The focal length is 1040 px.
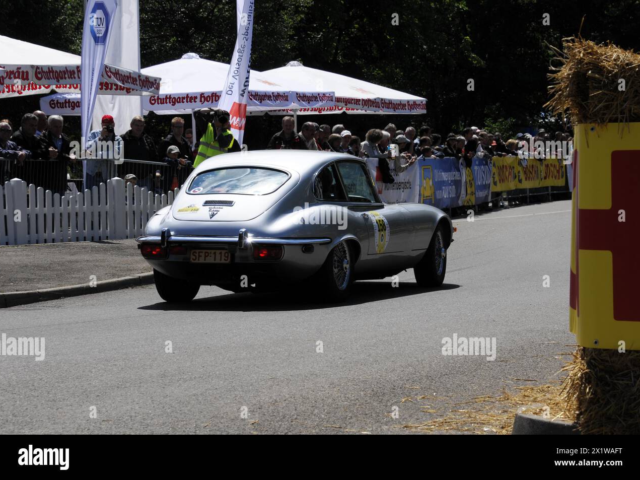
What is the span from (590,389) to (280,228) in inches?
232

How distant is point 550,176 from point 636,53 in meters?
29.0

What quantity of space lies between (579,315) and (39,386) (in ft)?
11.5

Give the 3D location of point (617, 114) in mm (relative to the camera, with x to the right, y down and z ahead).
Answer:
(1255, -530, 4402)

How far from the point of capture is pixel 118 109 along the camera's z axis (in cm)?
2059

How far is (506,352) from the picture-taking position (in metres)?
7.78

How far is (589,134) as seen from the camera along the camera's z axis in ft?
14.6

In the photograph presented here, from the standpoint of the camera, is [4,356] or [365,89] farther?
[365,89]

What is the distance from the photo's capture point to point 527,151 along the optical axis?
30.9 m

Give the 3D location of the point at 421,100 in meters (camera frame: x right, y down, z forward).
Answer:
(2.60, -3.59, 26.81)

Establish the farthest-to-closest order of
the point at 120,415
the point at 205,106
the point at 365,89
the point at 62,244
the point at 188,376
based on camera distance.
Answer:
1. the point at 365,89
2. the point at 205,106
3. the point at 62,244
4. the point at 188,376
5. the point at 120,415

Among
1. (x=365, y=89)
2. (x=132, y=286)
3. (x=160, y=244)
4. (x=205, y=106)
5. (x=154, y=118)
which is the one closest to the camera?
(x=160, y=244)

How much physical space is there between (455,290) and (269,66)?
1205 inches

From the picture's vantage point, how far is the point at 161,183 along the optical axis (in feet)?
60.7

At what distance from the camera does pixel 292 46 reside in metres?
44.6

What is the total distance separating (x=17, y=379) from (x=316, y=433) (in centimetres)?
240

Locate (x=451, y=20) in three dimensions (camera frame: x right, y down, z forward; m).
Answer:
(6.41, -10.64, 50.62)

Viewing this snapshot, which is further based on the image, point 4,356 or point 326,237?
point 326,237

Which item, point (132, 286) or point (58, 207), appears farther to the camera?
point (58, 207)

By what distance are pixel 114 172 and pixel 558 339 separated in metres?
10.9

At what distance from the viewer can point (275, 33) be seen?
41438 millimetres

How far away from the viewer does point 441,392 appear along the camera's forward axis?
6.33 metres

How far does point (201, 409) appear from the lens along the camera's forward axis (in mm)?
5738
